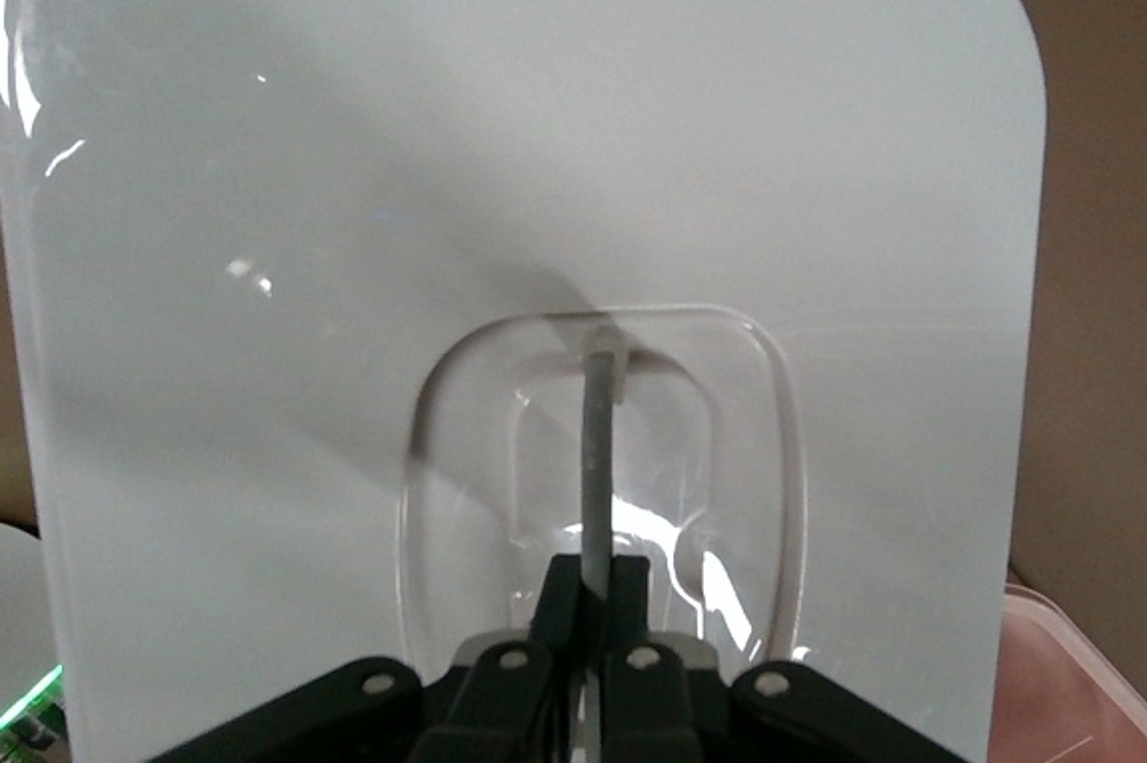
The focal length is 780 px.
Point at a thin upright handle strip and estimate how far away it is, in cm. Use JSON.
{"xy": [596, 448], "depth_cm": 15.9}
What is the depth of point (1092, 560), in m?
0.573
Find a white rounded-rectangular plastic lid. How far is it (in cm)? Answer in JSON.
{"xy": [242, 246], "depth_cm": 15.8}
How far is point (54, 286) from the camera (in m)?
0.151
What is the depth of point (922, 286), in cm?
18.5
